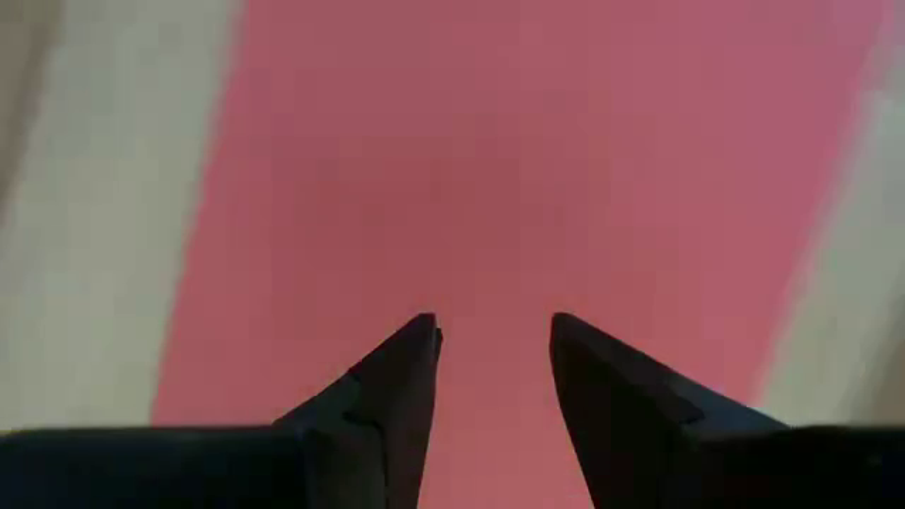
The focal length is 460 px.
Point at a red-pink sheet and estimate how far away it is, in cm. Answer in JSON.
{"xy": [498, 161], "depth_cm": 16.2}
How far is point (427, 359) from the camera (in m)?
0.087
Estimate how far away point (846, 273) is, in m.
0.208
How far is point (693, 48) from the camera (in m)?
0.170
